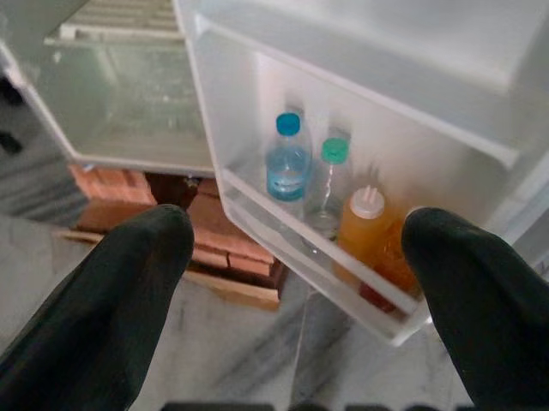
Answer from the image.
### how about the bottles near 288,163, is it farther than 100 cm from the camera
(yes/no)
no

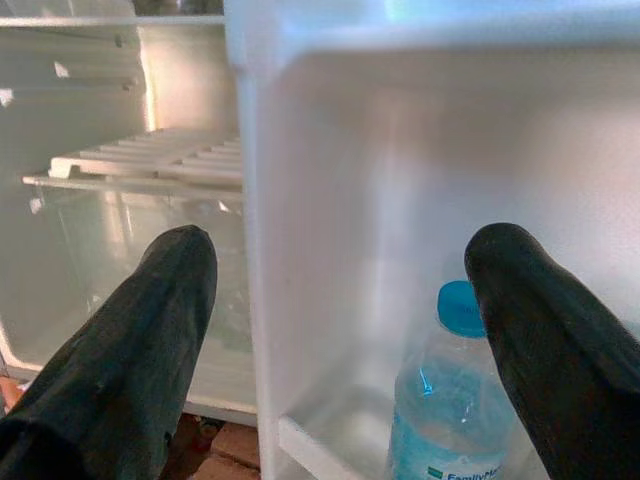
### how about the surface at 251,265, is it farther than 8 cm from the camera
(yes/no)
yes

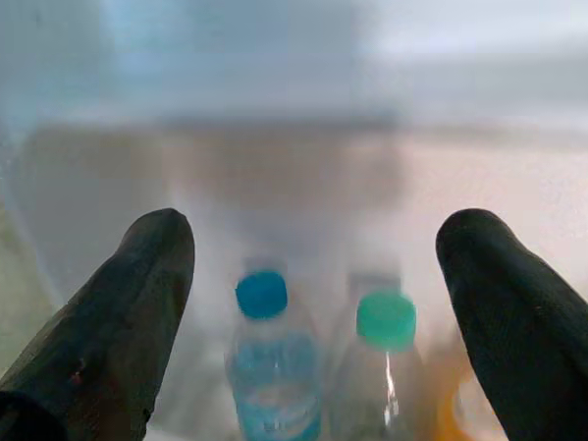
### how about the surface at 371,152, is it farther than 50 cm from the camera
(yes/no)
no

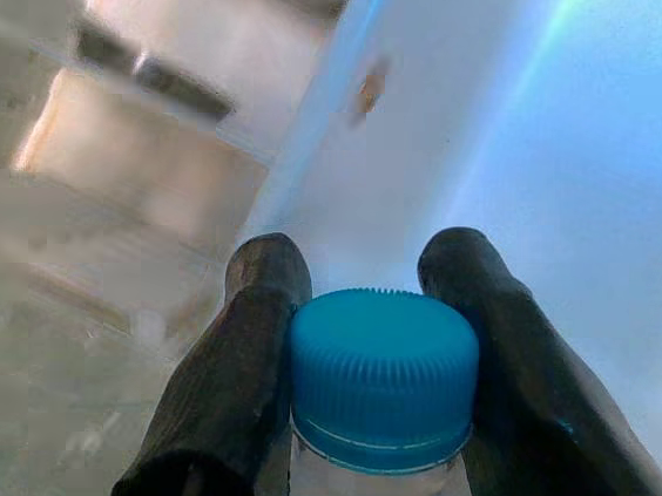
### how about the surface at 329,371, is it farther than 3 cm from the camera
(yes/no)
yes

